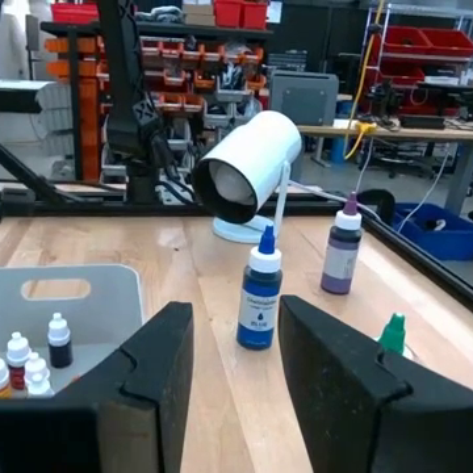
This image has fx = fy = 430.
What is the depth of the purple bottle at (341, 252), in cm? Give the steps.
Actual size ≈ 11.2 cm
Edges: (333, 293), (353, 193)
Size in the image = √((353 − 333)² + (293 − 193)²) = 102 px
Depth = focal length × actual size / size in the image = 430 × 11.2 / 102 = 47.2 cm
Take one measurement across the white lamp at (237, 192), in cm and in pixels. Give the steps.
Actual size ≈ 17.8 cm
Edges: (226, 237), (259, 113)
Size in the image = √((259 − 226)² + (237 − 113)²) = 128 px
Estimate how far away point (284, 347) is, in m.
0.099
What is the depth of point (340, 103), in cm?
239.7
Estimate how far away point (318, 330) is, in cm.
8.3
